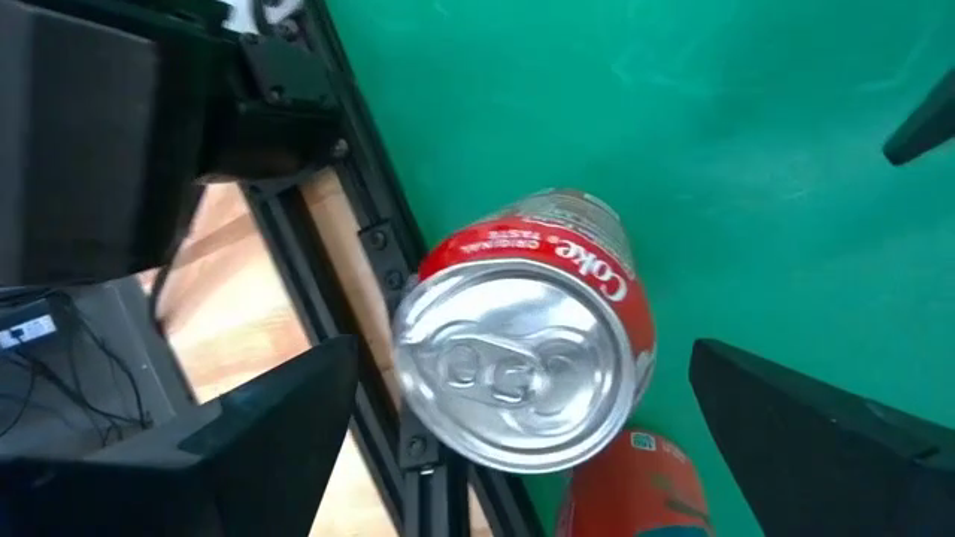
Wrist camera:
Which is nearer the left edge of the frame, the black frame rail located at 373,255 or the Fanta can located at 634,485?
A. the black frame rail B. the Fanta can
A
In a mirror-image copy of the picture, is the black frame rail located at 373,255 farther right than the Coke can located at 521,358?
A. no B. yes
B
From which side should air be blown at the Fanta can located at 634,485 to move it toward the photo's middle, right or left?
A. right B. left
A
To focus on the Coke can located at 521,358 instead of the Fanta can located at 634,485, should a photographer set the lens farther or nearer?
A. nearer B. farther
A
